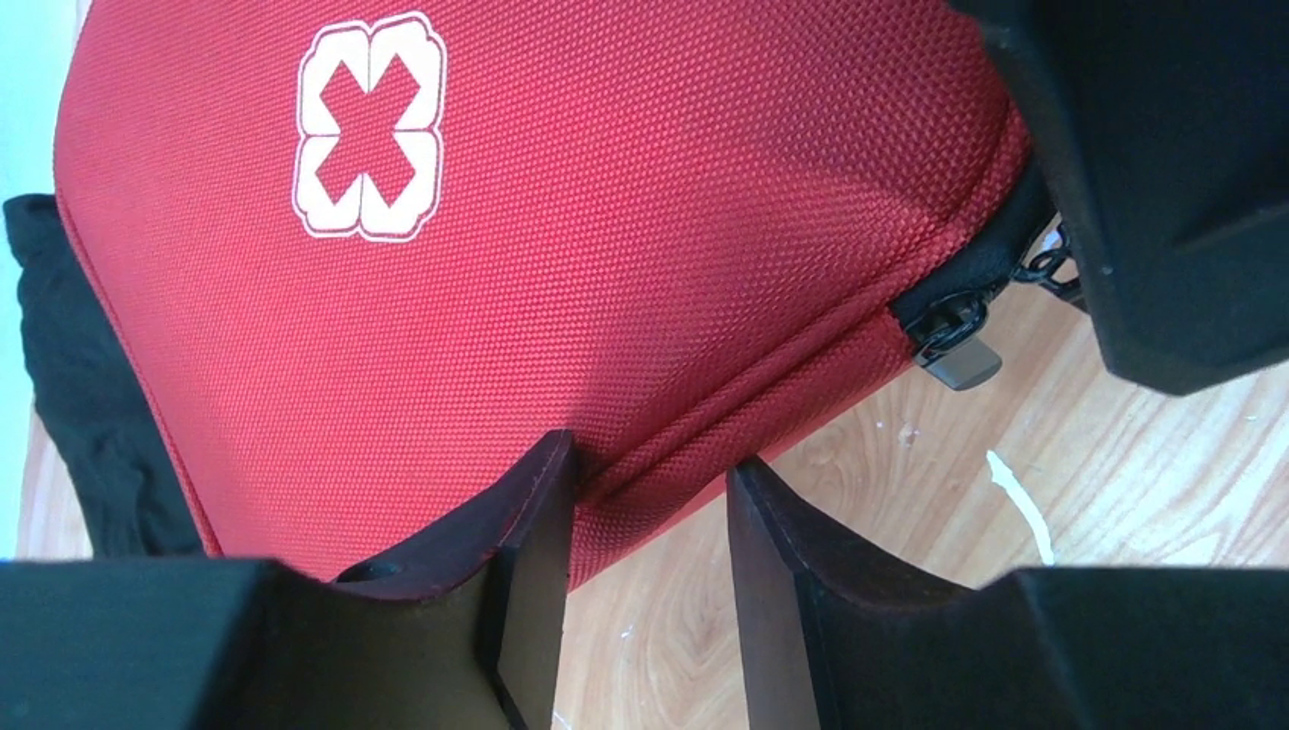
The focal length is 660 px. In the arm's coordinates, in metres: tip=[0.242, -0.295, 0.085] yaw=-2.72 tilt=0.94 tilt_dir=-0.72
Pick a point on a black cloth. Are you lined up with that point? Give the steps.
Black cloth: pixel (91, 406)
Spot straight below the gripper: (652, 453)
Error right in the image ~ -0.383 m
Error up in the image ~ -0.018 m, after correcting for the viewing angle (in raw pixels, the point is above the landing spot)
Image right, in the arm's axes = (cos(yaw), sin(yaw)) = (cos(-2.72), sin(-2.72)) = (-0.912, -0.409)
Image up, in the arm's axes = (-sin(yaw), cos(yaw)) = (0.409, -0.912)
Move = error right * image right + error up * image up = -0.383 * (-0.912, -0.409) + (-0.018) * (0.409, -0.912) = (0.342, 0.173) m
Goal = tip + move = (0.242, -0.295) + (0.342, 0.173) = (0.584, -0.122) m
Length of the move = sqrt(0.342**2 + 0.173**2) = 0.383 m
Lined up (within 0.02 m)? 0.383 >= 0.02, so no
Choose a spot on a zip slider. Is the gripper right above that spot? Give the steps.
Zip slider: pixel (937, 338)
Spot straight below the gripper: (652, 453)
Error right in the image ~ 0.059 m
Error up in the image ~ 0.027 m
Image right, in the arm's axes = (cos(yaw), sin(yaw)) = (cos(-2.72), sin(-2.72)) = (-0.912, -0.409)
Image up, in the arm's axes = (-sin(yaw), cos(yaw)) = (0.409, -0.912)
Move = error right * image right + error up * image up = 0.059 * (-0.912, -0.409) + 0.027 * (0.409, -0.912) = (-0.043, -0.049) m
Goal = tip + move = (0.242, -0.295) + (-0.043, -0.049) = (0.199, -0.344) m
Length of the move = sqrt((-0.043)**2 + (-0.049)**2) = 0.065 m
Lined up (within 0.02 m)? 0.065 >= 0.02, so no
